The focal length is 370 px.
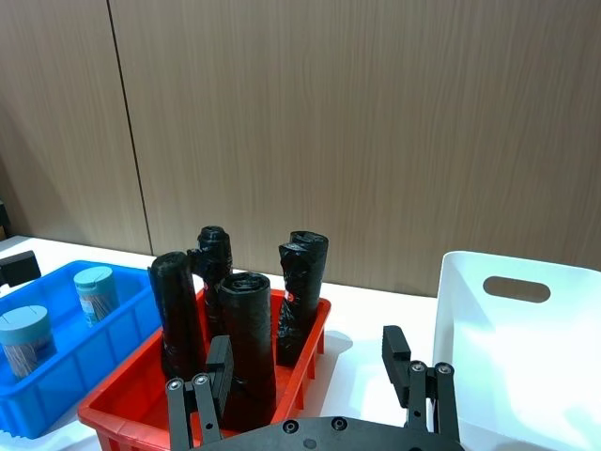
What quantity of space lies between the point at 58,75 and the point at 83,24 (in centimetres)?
11.2

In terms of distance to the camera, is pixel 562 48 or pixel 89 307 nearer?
pixel 562 48

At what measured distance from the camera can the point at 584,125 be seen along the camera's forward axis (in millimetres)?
459

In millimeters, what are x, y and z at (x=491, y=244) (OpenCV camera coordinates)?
(287, 28, 548)

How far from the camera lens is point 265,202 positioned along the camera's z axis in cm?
64.2

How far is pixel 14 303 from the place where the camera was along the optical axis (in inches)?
19.33

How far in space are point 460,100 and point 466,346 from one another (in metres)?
0.330

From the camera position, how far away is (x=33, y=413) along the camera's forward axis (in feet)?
1.178

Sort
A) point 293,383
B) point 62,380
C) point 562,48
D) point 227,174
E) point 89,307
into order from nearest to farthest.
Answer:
1. point 293,383
2. point 62,380
3. point 562,48
4. point 89,307
5. point 227,174

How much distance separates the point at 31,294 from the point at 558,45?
0.755 m

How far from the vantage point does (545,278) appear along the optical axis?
465 millimetres

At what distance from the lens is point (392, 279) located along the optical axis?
0.620 meters

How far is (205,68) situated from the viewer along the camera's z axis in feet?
1.943

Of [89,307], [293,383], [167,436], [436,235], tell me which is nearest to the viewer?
[167,436]

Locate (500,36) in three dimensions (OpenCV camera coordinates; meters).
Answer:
(0.249, -0.235, 0.454)

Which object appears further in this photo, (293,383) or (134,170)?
(134,170)

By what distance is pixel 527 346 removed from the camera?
0.483 m

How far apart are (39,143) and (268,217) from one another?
0.510 metres

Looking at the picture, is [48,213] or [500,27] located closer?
[500,27]

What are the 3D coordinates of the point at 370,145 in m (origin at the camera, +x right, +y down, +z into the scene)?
(0.107, -0.121, 0.552)

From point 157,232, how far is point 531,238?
654 mm

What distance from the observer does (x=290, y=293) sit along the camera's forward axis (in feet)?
1.440

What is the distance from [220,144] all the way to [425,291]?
0.424 metres
